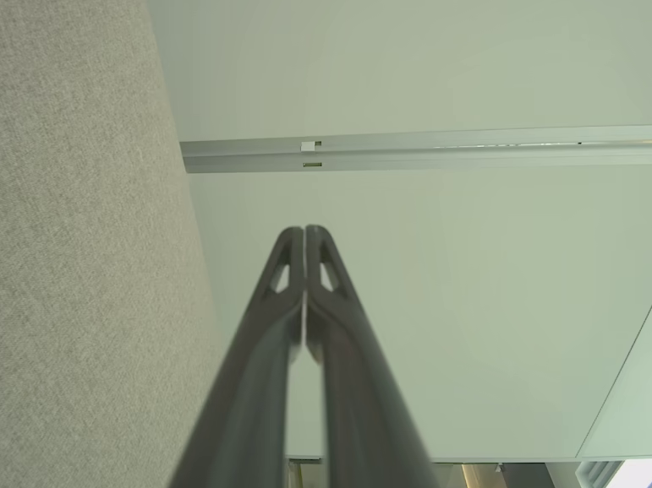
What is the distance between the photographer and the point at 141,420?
29.8 cm

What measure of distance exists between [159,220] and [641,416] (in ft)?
4.124

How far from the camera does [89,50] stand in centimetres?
22.6

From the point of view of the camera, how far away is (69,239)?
21.3 cm

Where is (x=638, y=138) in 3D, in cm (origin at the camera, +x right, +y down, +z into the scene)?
(51.7, -17.6, 69.5)

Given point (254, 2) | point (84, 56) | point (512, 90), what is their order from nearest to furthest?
point (84, 56) → point (254, 2) → point (512, 90)

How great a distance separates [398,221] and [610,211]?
365mm

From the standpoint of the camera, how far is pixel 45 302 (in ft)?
0.641

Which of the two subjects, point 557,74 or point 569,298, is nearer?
point 557,74

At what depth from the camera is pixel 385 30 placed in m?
0.621

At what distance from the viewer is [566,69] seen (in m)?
0.636

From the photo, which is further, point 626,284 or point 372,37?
point 626,284

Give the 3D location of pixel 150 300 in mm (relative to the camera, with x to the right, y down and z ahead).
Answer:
(-134, 44, 313)

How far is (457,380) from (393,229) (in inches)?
17.56

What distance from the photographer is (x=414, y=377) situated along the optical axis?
3.382 ft

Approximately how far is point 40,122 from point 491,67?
2.119 feet

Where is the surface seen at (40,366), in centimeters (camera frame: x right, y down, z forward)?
(-13.9, 6.0, 19.3)

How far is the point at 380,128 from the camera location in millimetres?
713

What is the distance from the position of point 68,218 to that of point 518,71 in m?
0.668

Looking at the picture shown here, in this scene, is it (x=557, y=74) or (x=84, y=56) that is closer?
(x=84, y=56)

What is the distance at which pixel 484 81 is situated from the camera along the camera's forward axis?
657 millimetres

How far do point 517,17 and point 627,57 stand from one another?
18.3cm

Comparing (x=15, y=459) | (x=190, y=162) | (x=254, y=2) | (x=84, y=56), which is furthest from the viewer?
(x=190, y=162)
